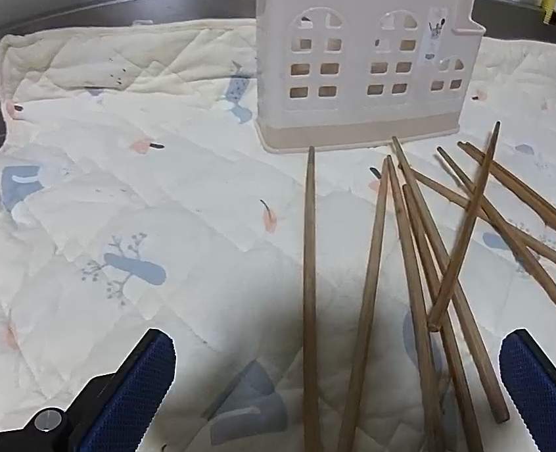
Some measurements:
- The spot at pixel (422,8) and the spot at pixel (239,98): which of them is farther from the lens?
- The spot at pixel (239,98).
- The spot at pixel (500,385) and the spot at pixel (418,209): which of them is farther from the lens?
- The spot at pixel (418,209).
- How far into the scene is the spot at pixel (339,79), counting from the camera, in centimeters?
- 28.9 centimetres.
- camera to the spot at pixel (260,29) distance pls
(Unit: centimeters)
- 28.0 centimetres.
